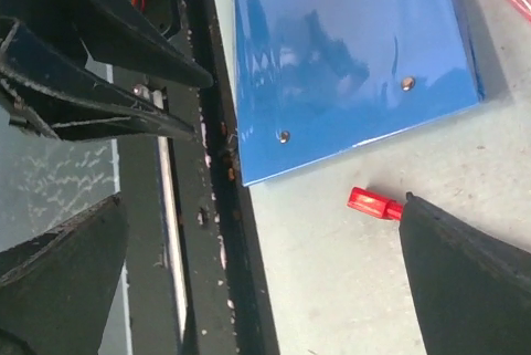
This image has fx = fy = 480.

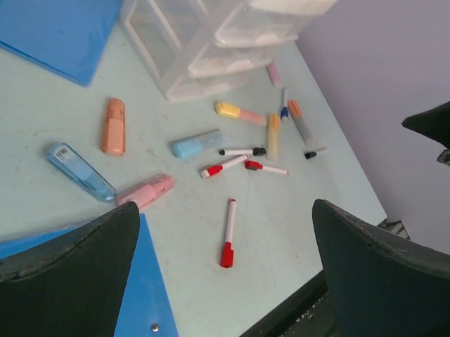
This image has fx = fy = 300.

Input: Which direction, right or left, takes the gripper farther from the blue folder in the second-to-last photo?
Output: left
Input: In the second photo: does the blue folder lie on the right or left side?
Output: left
